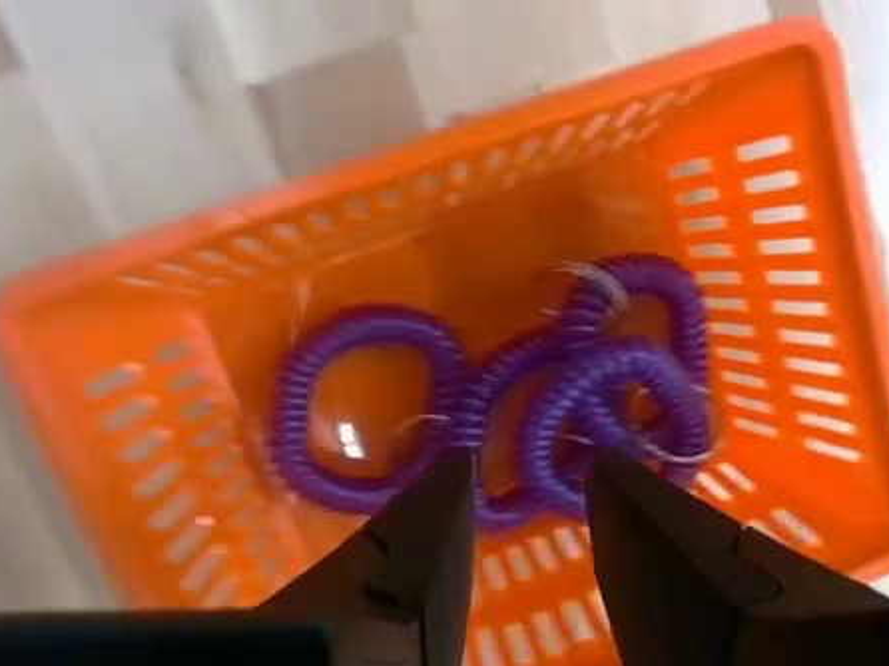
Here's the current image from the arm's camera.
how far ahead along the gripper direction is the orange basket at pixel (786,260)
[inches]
Looks like 1.7 inches.
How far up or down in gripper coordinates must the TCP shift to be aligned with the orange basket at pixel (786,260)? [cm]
It's 2.6 centimeters up in the gripper's frame.
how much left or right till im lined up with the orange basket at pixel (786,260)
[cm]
About 5.7 centimeters to the right.
